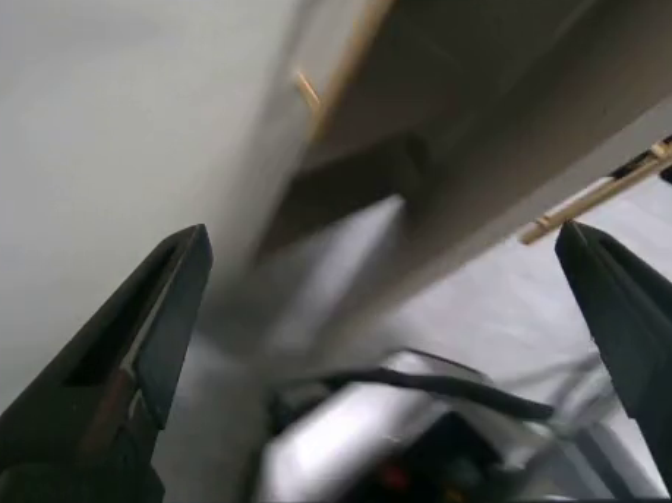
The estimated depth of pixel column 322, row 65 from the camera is 0.274m.
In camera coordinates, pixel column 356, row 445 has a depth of 0.563m.
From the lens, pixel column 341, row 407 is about 0.569m away.
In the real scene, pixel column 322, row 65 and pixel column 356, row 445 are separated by 0.444m, point to point.
